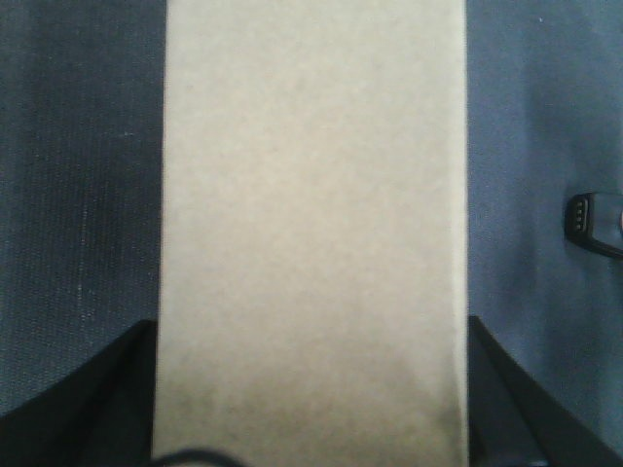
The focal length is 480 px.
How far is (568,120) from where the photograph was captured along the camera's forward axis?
0.41 metres

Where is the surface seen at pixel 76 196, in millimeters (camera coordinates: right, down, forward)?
(-119, -9, 261)

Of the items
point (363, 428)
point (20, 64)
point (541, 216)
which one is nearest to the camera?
point (363, 428)

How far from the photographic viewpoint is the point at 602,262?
407 mm

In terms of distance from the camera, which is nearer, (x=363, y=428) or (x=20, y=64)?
(x=363, y=428)

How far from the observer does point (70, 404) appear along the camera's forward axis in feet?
0.24

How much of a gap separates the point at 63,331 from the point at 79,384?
0.20 meters

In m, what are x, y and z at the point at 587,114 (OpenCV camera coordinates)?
(0.251, -0.086, 0.422)

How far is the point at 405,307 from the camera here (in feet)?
0.27

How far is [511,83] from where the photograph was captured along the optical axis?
15.41 inches

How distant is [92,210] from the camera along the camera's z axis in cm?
26.3

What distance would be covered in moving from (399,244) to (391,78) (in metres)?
0.03

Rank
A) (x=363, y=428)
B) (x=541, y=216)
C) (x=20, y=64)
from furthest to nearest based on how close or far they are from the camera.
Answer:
(x=541, y=216) > (x=20, y=64) > (x=363, y=428)

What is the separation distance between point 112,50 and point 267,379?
0.825ft

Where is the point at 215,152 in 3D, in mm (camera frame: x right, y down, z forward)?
(-15, -11, 88)

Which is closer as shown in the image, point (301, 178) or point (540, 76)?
point (301, 178)

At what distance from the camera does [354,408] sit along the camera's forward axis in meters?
0.08

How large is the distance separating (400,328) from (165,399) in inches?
1.62

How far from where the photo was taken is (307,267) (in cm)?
8.3

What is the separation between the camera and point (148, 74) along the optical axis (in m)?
0.28

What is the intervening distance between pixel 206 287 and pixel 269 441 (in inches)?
1.06

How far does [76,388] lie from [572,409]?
40.2 cm

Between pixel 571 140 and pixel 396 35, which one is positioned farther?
pixel 571 140
